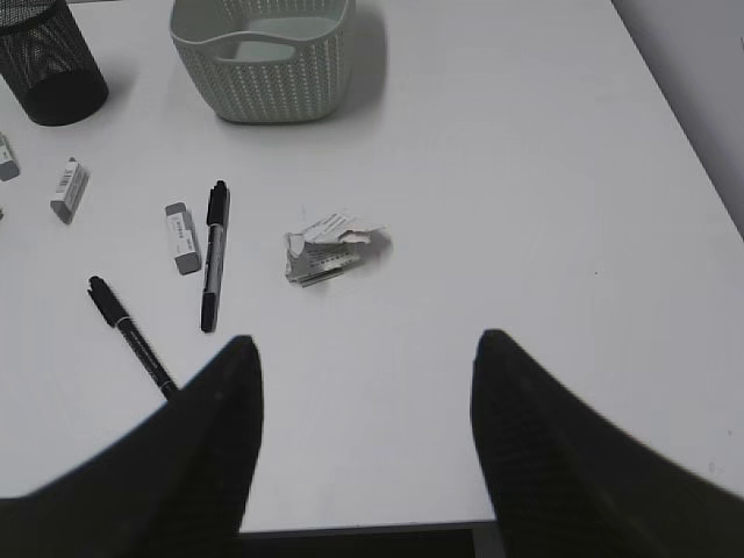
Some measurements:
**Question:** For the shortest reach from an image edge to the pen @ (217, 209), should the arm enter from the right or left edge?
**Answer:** left

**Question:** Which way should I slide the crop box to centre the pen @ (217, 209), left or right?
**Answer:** left

